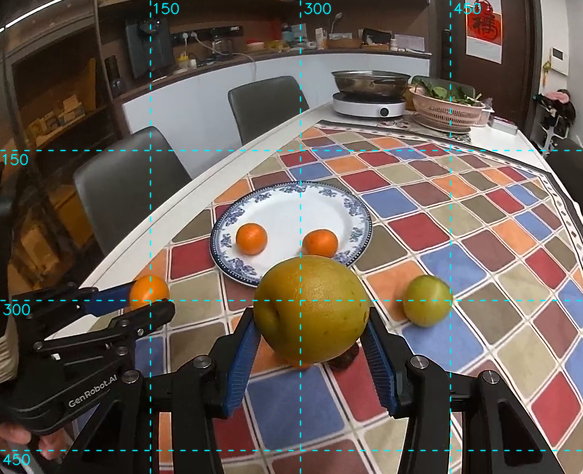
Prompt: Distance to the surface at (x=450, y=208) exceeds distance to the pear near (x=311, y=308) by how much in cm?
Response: 25.9 centimeters

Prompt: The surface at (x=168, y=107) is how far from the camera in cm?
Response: 86.5 centimeters

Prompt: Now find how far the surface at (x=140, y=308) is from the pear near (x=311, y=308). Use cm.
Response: 12.6 centimeters

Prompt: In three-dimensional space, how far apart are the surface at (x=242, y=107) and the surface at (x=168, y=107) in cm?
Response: 34.2 centimeters

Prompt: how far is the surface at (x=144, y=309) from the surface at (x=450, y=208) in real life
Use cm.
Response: 41.3 centimeters

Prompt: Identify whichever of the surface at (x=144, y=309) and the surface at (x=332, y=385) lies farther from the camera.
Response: The surface at (x=332, y=385)

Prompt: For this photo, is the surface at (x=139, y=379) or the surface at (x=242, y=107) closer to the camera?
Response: The surface at (x=139, y=379)

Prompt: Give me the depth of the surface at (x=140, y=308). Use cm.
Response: 14.4 centimeters

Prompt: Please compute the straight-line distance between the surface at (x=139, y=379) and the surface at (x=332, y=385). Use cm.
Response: 17.3 centimeters

